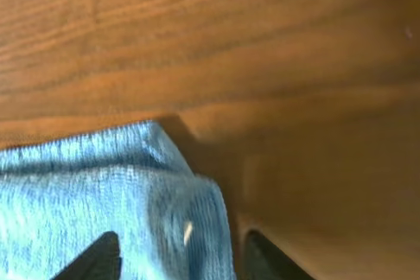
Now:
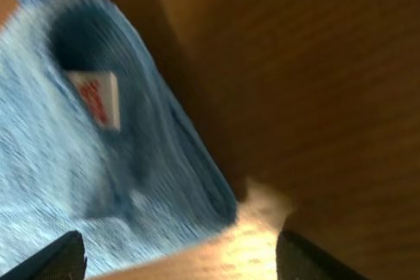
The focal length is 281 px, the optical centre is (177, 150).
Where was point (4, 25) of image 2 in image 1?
[96, 129]
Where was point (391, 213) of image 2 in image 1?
out of view
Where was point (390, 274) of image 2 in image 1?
out of view
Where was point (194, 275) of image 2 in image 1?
out of view
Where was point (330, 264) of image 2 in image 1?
on the gripper
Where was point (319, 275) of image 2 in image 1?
on the gripper
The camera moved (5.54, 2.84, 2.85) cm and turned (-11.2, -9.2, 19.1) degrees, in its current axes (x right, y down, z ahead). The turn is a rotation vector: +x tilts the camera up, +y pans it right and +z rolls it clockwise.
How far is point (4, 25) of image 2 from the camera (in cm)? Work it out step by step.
Match in image 1: (96, 129)
Lens distortion: small
With the camera's turn undone = (96, 129) rotated by (11.2, 9.2, -19.1) degrees = (130, 95)
Disparity in x = 130 − 4 = 126 px
Pixels from centre = 130 − 177 = -47 px
Depth = (focal length × move right − pixels from centre × move ahead) / disparity = (281 × 5.54 − (-47) × 2.85) / 126 = (1556.74 − (-133.95)) / 126 = 1690.69 / 126 = 13.4 cm
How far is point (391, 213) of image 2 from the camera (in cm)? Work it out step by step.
Match in image 1: out of view, so can't triangulate
Depth ≈ 7.9 cm
